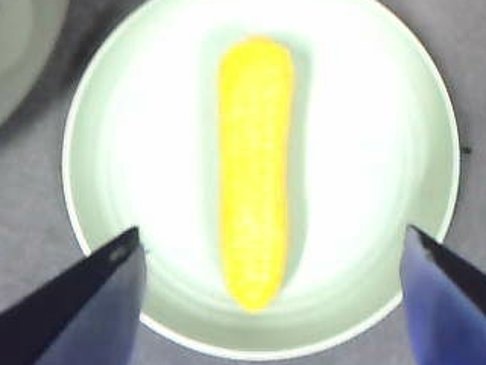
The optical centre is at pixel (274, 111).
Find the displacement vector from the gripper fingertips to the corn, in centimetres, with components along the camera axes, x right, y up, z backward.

(-0.9, -0.1, -19.7)

